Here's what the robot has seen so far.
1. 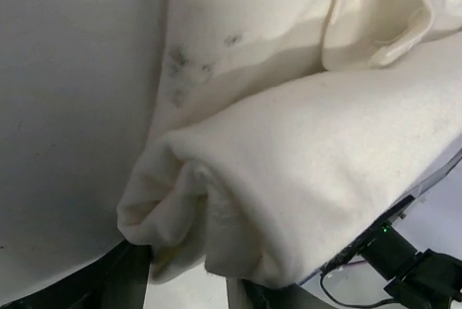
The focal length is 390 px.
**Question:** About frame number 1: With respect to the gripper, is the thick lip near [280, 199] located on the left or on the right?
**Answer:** Right, as far as I can tell.

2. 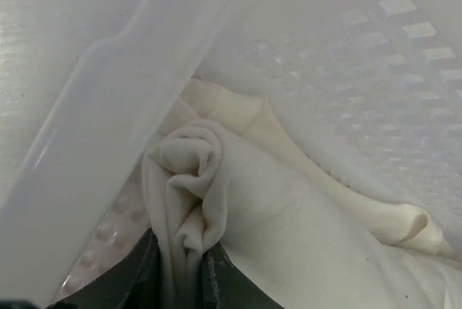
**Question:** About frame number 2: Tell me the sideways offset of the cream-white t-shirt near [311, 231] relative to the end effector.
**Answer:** About 5.5 centimetres right.

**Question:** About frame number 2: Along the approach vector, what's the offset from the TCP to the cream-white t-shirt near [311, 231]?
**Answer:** Approximately 1.6 centimetres.

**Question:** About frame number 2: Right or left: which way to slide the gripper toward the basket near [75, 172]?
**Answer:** Left, I think.

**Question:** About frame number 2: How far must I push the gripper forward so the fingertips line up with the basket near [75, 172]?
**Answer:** The basket near [75, 172]: 3.4 centimetres.

